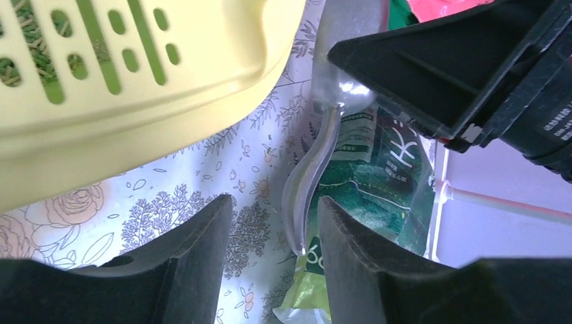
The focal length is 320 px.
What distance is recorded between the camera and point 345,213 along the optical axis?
0.117m

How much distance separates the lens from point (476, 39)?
0.157 meters

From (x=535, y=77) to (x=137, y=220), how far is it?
22.7 cm

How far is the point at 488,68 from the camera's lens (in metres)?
0.154

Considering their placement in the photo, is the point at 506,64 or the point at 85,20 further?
the point at 506,64

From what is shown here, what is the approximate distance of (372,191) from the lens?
0.258 m

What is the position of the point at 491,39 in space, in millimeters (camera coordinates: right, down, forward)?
(100, -60, 154)

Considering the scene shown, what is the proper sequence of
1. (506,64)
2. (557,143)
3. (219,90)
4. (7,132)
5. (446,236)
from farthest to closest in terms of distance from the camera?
(446,236) > (557,143) > (506,64) > (219,90) > (7,132)

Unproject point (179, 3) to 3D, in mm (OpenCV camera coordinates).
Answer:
(-31, -47, 91)

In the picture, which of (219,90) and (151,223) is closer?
(219,90)

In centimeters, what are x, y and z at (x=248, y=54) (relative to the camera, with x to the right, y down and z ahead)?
(-1.3, -3.7, 10.9)

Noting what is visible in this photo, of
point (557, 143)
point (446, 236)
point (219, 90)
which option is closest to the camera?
point (219, 90)

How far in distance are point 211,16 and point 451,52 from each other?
4.88 inches

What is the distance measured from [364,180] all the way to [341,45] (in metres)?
0.119

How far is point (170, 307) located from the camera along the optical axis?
65 millimetres

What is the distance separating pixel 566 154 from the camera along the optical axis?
17.6cm

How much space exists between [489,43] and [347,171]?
134 millimetres

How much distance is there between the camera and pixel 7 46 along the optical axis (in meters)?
0.062

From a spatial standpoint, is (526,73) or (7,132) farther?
(526,73)

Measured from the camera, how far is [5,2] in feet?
0.203

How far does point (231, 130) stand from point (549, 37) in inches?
7.32

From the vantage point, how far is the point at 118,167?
3.57 inches

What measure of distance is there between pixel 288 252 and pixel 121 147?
239mm
